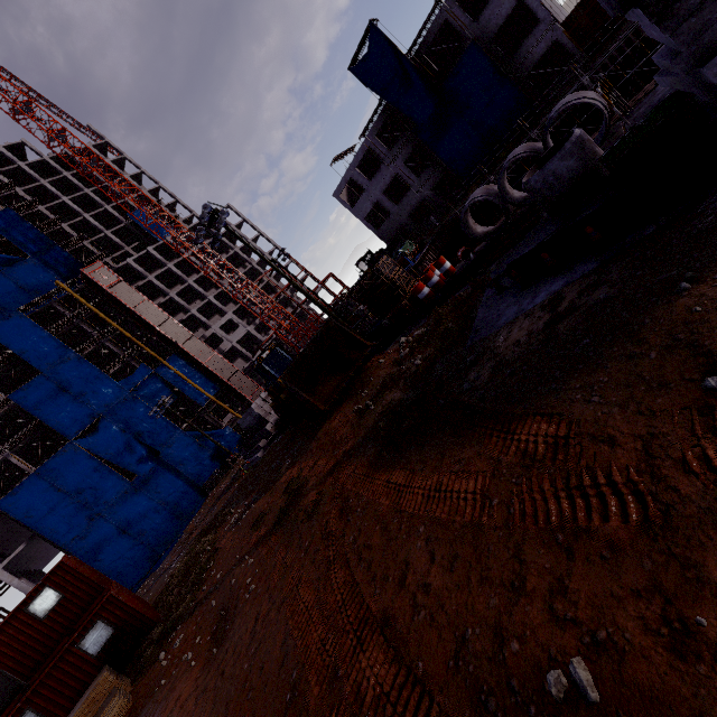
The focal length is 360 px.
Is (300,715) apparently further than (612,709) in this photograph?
Yes

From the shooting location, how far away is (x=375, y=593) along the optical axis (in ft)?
16.5

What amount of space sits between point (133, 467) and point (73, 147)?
41905 mm

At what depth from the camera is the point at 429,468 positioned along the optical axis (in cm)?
613

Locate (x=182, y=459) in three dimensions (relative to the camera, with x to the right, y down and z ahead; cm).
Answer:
(-2227, 1280, 4525)

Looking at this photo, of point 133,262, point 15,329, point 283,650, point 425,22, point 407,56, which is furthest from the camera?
point 133,262

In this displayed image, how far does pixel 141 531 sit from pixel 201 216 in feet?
125

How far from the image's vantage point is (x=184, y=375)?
49.5 meters

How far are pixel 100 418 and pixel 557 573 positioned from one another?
53376 millimetres

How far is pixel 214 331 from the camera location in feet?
188

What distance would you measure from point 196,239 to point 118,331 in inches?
1558

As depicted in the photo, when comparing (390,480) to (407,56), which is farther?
(407,56)

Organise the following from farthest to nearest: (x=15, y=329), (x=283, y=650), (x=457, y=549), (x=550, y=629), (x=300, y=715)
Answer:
(x=15, y=329)
(x=283, y=650)
(x=300, y=715)
(x=457, y=549)
(x=550, y=629)

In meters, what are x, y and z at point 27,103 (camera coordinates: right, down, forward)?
(-42.97, -33.08, 46.53)

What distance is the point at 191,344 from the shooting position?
51.3 meters

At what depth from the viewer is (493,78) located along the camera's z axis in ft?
96.3

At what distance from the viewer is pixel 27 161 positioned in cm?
5828

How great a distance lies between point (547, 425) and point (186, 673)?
34.5ft

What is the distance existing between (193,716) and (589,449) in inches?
352

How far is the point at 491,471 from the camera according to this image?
15.6 feet

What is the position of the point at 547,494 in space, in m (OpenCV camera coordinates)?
(1.99, 1.43, 3.78)

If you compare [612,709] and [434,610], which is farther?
[434,610]

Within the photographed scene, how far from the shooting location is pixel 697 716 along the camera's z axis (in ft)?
6.14
